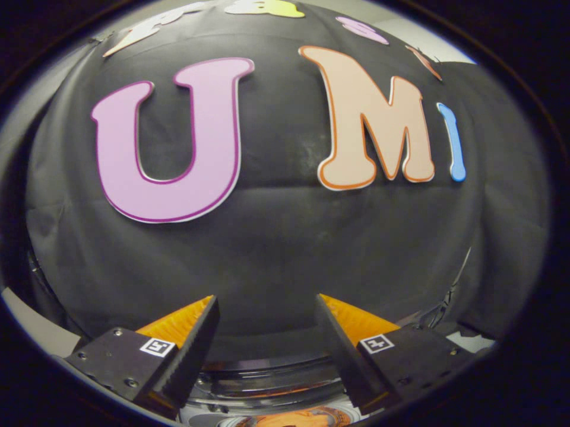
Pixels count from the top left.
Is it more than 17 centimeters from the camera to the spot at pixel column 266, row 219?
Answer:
Yes.
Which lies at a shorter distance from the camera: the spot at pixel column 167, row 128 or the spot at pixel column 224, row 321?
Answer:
Between the spot at pixel column 167, row 128 and the spot at pixel column 224, row 321, the one more in the foreground is the spot at pixel column 167, row 128.
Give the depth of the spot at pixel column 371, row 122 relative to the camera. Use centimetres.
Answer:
The spot at pixel column 371, row 122 appears at a camera distance of 28.0 centimeters.
